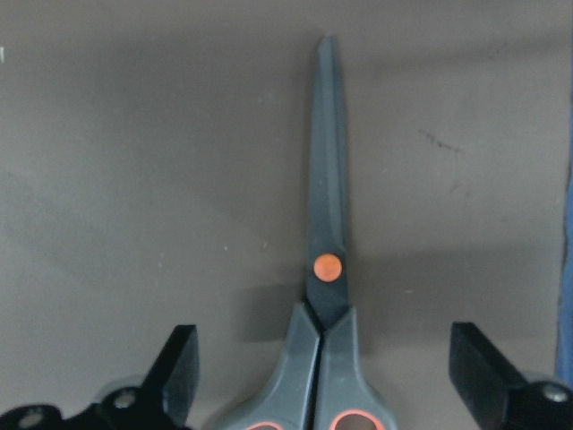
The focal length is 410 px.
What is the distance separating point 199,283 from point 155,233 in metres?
0.03

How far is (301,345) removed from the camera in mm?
153

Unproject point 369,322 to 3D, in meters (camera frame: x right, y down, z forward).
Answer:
(0.030, 0.042, 0.160)

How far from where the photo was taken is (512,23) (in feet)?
0.47

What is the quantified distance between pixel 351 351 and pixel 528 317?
0.07 m

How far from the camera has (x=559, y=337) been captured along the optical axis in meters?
0.16

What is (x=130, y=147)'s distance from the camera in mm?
153

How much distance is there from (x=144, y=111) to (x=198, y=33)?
0.111 ft

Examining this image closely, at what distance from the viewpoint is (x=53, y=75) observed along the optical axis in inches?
5.91

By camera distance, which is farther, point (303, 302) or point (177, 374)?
point (303, 302)

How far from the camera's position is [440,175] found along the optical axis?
0.15 m

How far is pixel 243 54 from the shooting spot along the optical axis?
0.15 metres

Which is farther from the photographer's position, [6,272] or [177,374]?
[6,272]

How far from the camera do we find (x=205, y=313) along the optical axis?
6.34 inches

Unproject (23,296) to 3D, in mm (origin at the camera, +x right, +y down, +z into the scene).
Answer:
(-105, 33, 162)

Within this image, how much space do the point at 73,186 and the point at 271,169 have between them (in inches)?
2.95

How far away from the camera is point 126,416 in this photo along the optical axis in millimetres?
90

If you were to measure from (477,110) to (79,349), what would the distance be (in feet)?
0.58

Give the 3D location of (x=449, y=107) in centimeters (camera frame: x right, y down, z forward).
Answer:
(5.7, -3.8, 14.8)

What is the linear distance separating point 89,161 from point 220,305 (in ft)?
0.24

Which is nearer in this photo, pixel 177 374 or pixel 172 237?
pixel 177 374
